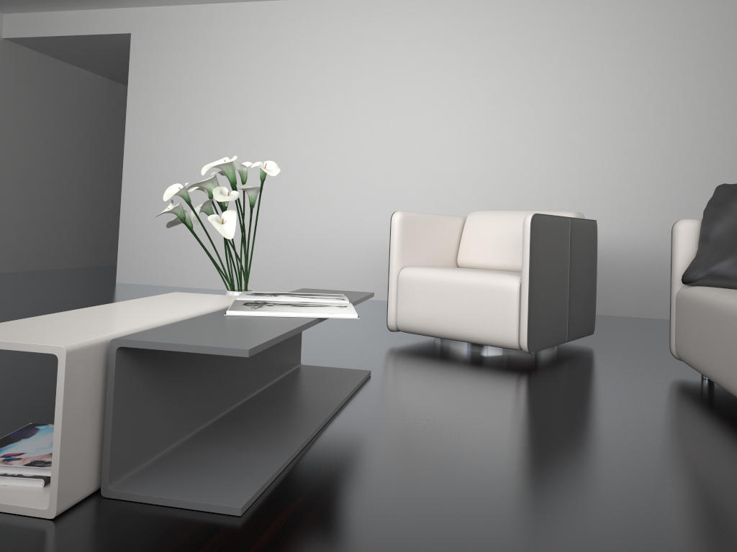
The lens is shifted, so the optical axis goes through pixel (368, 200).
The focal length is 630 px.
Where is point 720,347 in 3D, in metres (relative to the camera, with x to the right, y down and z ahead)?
(1.19, 0.50, 2.14)

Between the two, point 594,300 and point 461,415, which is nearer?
point 461,415

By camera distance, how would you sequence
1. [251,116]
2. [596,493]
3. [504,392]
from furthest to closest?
[251,116] → [504,392] → [596,493]

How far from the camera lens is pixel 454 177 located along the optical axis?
16.4 feet

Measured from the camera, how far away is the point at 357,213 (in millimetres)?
5170

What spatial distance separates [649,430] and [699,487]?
0.42 metres

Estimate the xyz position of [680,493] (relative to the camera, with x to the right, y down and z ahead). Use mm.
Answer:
(689, 649, 1399)

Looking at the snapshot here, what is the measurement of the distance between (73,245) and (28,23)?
247 cm

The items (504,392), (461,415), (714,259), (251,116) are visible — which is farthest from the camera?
(251,116)

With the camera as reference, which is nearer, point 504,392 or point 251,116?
point 504,392

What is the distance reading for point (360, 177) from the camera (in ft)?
17.0

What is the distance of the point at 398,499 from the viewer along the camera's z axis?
1.31 m

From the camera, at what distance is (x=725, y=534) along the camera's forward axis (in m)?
1.21

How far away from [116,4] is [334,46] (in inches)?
82.2

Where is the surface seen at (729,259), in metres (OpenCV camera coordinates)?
(1.42, 0.23, 2.49)

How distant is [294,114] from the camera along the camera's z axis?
211 inches

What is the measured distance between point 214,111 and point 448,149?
2.08 m

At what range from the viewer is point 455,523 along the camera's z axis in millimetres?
1210

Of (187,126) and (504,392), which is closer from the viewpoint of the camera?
(504,392)

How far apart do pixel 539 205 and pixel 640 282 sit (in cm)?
90

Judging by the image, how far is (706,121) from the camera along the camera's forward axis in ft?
15.1

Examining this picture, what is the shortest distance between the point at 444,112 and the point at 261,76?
161 cm

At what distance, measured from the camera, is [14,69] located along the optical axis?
6253mm
